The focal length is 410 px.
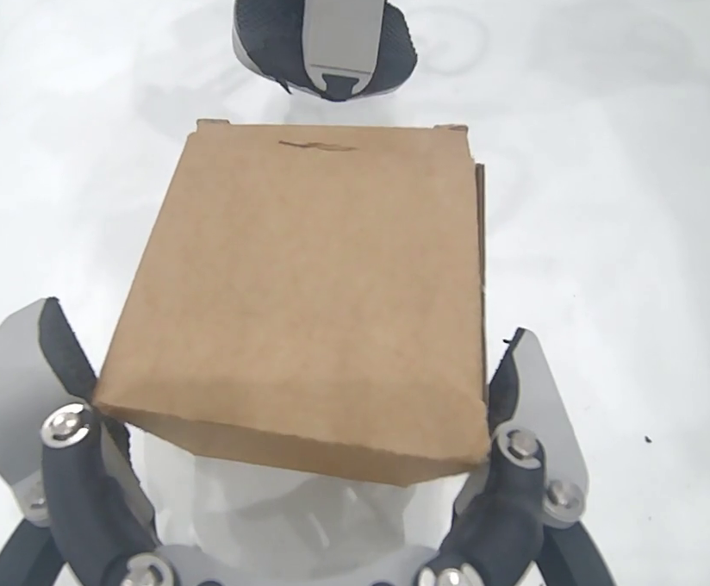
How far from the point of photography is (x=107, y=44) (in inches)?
10.24

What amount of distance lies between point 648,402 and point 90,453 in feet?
0.63

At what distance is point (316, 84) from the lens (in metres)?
0.15

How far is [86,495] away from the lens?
0.201 feet

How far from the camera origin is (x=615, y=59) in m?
0.28

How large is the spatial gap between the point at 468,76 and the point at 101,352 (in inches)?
10.05

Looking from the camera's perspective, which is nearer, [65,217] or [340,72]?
[340,72]

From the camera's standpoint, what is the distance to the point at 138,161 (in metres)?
0.21

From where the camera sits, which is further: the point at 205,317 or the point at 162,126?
the point at 162,126

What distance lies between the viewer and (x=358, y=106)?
0.793 feet

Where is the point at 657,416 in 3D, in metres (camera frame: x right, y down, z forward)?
(0.118, 0.048, 0.167)

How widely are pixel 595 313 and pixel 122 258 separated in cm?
21.5

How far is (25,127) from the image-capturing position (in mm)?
221

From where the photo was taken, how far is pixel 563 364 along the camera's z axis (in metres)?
0.17

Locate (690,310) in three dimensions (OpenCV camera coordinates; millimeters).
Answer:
(148, 8, 192)

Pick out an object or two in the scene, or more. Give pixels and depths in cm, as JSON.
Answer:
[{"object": "table", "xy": [638, 239], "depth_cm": 21.0}, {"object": "carton", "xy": [310, 266], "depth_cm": 9.7}]

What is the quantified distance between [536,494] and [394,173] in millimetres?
81

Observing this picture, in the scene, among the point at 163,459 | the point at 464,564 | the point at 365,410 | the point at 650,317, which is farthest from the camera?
the point at 650,317
